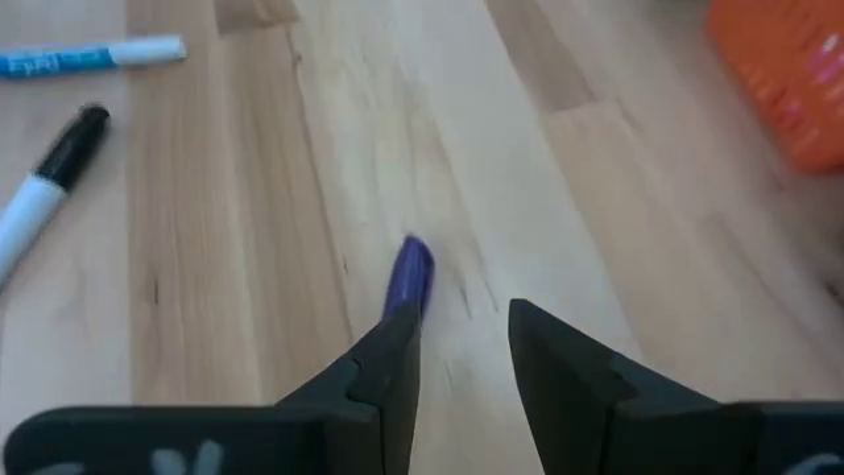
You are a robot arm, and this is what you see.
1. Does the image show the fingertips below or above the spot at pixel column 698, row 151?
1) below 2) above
1)
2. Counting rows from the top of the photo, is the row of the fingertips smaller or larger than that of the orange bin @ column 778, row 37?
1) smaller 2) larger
2)
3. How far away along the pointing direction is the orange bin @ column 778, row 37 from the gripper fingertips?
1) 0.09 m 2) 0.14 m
1)
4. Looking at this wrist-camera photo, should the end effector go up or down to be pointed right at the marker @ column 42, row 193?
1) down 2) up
2)
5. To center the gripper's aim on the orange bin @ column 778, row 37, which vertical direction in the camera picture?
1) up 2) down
1)
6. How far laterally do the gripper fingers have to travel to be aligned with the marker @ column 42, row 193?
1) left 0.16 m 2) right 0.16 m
1)
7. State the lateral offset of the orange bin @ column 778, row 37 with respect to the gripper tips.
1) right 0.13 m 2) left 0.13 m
1)
